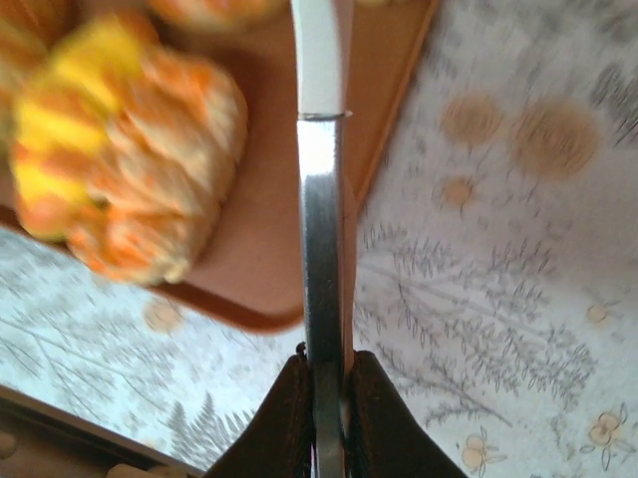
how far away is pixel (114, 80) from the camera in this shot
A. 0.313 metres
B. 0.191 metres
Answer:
B
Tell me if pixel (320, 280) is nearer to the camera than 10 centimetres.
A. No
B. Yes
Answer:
B
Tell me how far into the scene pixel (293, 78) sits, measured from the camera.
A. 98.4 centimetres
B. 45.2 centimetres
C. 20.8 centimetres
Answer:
C
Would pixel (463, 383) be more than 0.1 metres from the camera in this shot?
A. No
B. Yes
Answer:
B
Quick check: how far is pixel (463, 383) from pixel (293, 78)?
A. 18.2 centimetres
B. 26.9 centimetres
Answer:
A
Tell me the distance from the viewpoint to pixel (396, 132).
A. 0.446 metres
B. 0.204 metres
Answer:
B
